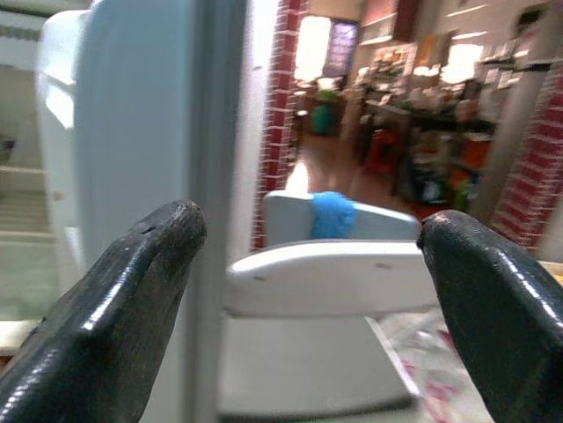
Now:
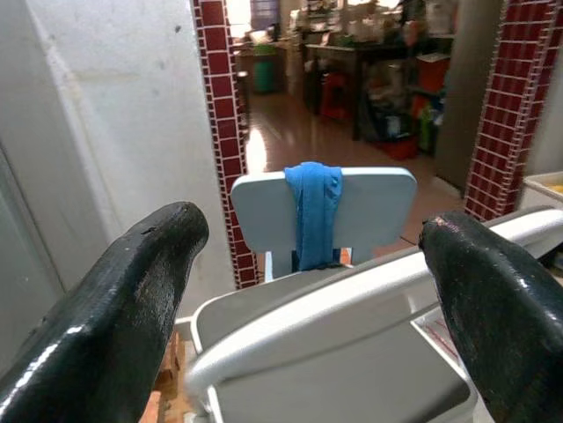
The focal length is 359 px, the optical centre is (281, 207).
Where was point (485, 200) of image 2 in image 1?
hidden
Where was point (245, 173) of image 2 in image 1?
[279, 192]
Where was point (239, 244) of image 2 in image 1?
hidden
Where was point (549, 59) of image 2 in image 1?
out of view
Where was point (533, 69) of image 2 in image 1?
out of view
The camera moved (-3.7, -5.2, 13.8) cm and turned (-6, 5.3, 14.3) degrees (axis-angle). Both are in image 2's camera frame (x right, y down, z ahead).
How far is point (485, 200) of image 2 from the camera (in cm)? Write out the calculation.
In image 1: hidden, so can't triangulate
Depth by eye ≈ 128.0 cm
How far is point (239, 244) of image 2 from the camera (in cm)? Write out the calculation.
In image 1: hidden, so can't triangulate
Depth by eye ≈ 104.3 cm
